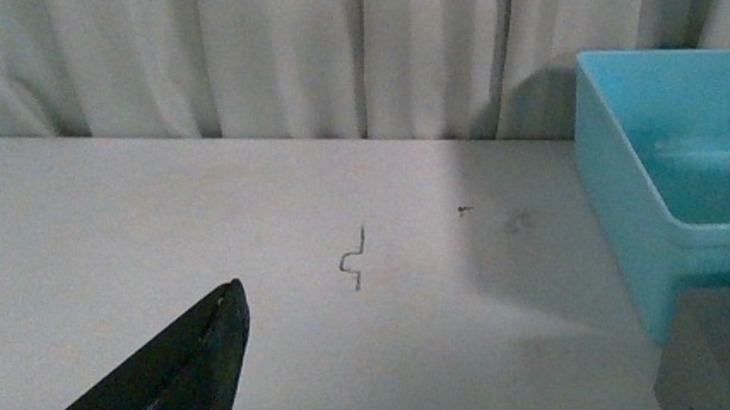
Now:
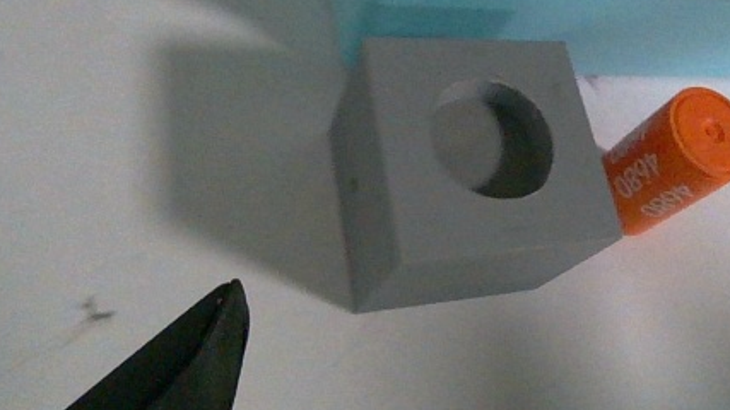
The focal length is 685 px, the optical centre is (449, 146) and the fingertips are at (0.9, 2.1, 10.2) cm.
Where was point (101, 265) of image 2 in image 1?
out of view
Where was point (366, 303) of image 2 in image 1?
out of view
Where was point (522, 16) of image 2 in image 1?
out of view
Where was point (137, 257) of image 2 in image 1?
out of view
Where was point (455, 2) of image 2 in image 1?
out of view
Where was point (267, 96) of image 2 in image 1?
[600, 368]
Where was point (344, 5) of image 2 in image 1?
[646, 292]
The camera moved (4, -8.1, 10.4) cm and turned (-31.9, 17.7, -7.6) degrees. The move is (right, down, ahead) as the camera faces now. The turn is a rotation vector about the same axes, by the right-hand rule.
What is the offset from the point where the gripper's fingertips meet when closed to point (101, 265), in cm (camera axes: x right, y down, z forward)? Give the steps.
Match in image 1: out of view, so can't triangulate
Depth ≈ 26.7 cm
Right of the camera = (x - centre x) × depth / focal length = (101 - 449) × 26.7 / 685 = -13.6 cm
Down from the camera = (y - centre y) × depth / focal length = (265 - 146) × 26.7 / 685 = 4.6 cm
Offset = (right, down, depth) - fingertips = (-13.6, 4.6, 26.7) - (0.9, 2.1, 10.2) = (-14.5, 2.5, 16.5) cm
Between the fingers? no
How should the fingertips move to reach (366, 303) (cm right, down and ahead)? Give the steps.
Match in image 1: out of view, so can't triangulate
Depth ≈ 27.6 cm
Right of the camera = (x - centre x) × depth / focal length = (366 - 449) × 27.6 / 685 = -3.3 cm
Down from the camera = (y - centre y) × depth / focal length = (303 - 146) × 27.6 / 685 = 6.3 cm
Offset = (right, down, depth) - fingertips = (-3.3, 6.3, 27.6) - (0.9, 2.1, 10.2) = (-4.2, 4.2, 17.4) cm
Between the fingers? no
